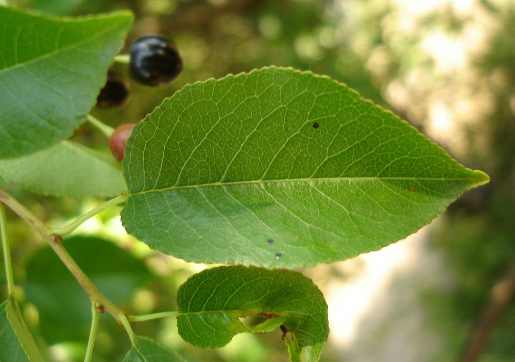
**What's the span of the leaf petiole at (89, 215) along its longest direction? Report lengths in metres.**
0.011 metres

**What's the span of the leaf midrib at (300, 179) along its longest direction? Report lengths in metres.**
0.044 metres

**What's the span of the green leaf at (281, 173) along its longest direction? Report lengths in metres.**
0.045 metres

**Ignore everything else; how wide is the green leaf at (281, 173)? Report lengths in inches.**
1.0 inches

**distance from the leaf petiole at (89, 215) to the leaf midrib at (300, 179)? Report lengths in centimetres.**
2.9 centimetres

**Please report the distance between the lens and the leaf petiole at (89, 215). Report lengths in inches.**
2.7 inches

